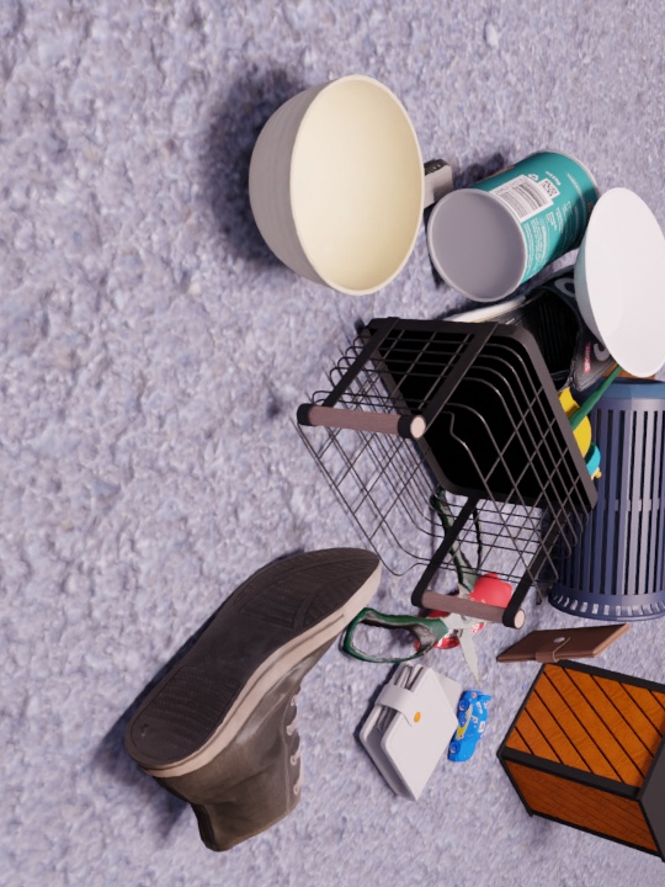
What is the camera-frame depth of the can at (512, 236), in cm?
102.0
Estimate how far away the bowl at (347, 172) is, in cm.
81.0
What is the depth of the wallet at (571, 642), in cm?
119.7
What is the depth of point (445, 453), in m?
0.849
